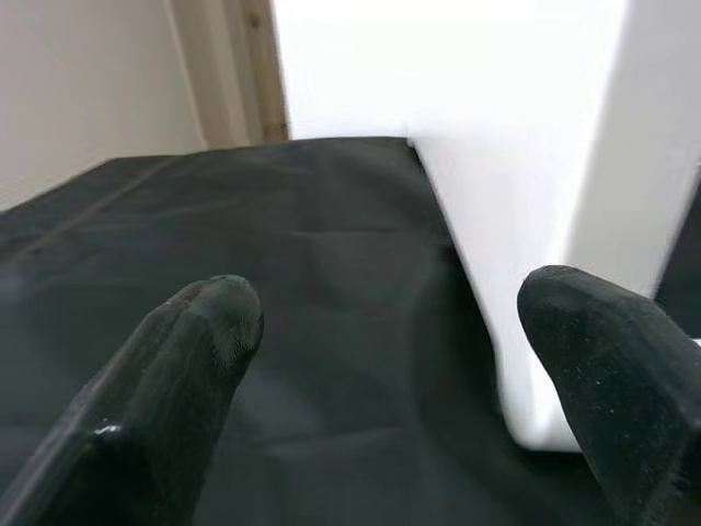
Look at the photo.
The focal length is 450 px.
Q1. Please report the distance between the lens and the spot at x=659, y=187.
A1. Its depth is about 13.7 centimetres.

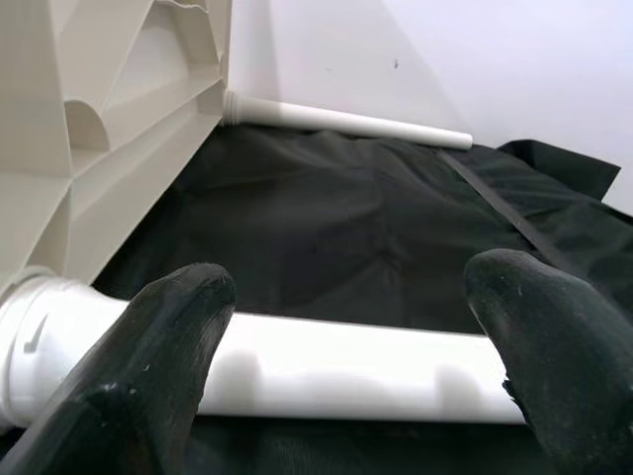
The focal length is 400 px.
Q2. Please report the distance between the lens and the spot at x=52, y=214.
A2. Its depth is about 14.3 centimetres.

